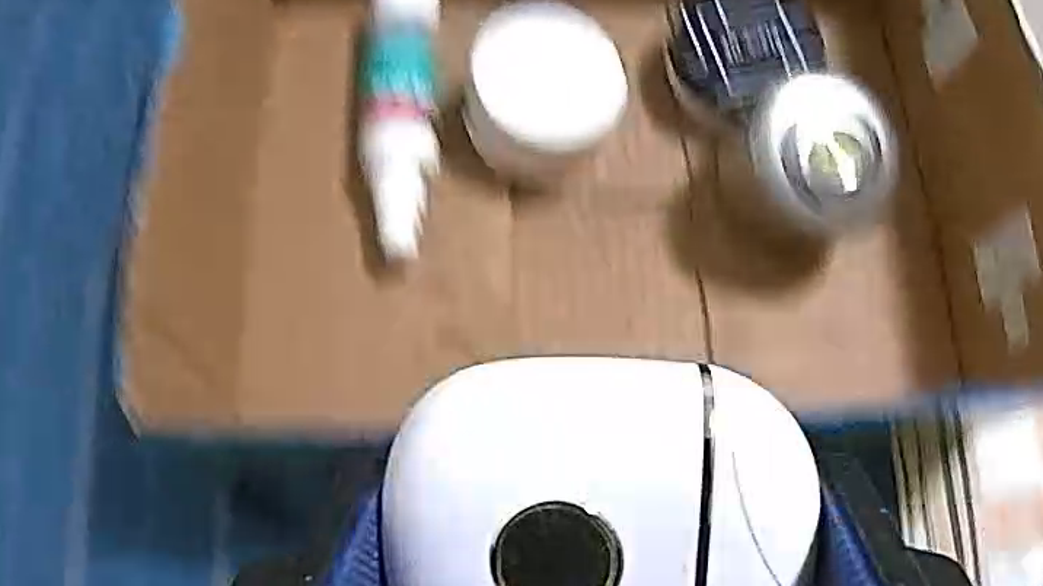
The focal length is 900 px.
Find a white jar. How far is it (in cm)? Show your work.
Pixel: (545, 98)
Edges: (466, 130), (611, 37)
Apparent size = sqrt((611 - 466)^2 + (130 - 37)^2) = 172 px
Actual size: about 7.5 cm
Distance = focal length * actual size / apparent size = 900 * 7.5 / 172 = 39.2 cm
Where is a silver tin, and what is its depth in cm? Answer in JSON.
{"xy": [823, 149], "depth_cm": 34.9}
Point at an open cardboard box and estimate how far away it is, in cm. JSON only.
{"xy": [966, 61], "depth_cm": 37.3}
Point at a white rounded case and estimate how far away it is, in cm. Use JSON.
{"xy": [600, 524], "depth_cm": 9.9}
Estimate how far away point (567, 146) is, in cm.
37.3
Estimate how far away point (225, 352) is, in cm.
32.9
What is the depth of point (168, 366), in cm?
27.0
